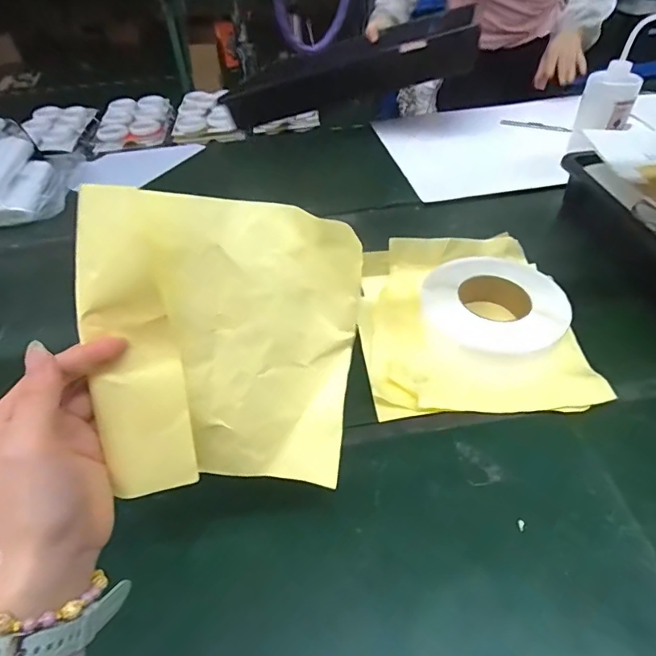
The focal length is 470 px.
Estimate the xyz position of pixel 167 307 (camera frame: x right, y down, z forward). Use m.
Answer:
(-0.089, -0.011, 0.259)

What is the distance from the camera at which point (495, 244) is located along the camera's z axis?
25.07 inches

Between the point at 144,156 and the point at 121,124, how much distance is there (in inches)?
66.01

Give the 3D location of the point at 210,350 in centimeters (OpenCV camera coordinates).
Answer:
(-7.1, 1.4, 28.3)

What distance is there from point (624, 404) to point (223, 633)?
407 mm

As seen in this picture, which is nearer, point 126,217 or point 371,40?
point 126,217

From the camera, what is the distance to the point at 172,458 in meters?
0.288

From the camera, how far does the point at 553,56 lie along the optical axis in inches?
42.25

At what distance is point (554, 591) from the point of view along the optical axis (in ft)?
1.145

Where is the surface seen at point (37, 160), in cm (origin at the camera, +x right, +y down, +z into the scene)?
(-56.6, -32.6, 90.8)

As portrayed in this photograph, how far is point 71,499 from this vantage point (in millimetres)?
222

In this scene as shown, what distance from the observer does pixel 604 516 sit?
0.383 meters

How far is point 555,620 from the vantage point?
1.096 feet

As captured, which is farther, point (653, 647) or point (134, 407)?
point (653, 647)

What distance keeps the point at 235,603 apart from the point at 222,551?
0.039 m

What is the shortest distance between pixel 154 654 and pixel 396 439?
0.257 meters

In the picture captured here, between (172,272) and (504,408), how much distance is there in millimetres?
351

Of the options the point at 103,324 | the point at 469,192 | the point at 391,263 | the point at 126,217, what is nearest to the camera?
the point at 126,217

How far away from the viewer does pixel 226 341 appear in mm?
285

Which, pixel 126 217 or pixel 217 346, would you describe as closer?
pixel 126 217

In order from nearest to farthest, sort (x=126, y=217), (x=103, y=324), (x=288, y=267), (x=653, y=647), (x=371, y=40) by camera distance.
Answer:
(x=126, y=217) → (x=103, y=324) → (x=288, y=267) → (x=653, y=647) → (x=371, y=40)

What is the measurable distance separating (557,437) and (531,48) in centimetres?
134.6

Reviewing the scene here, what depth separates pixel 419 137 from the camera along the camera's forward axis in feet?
3.082
